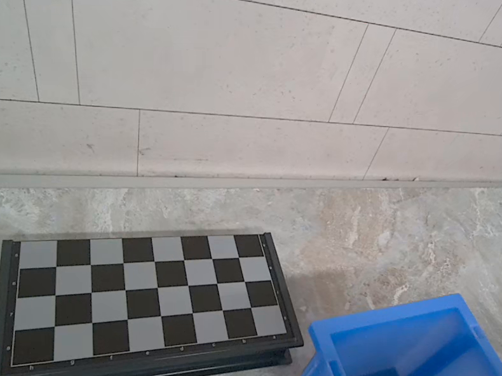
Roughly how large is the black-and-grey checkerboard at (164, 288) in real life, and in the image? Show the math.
True size ≈ 21.7 cm
Endpoints: (14, 304), (274, 277)
Apparent size = √((274 − 14)² + (304 − 277)²) = 261 px
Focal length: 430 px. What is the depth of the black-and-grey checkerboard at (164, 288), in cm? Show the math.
Distance from the camera = focal length × true size ÷ apparent size = 430 × 21.7 ÷ 261 = 35.8 cm
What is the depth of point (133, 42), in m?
0.402
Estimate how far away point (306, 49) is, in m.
0.456
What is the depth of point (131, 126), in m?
0.468
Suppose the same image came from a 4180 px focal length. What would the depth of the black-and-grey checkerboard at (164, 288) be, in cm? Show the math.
Distance from the camera = focal length × true size ÷ apparent size = 4180 × 21.7 ÷ 261 = 347.5 cm
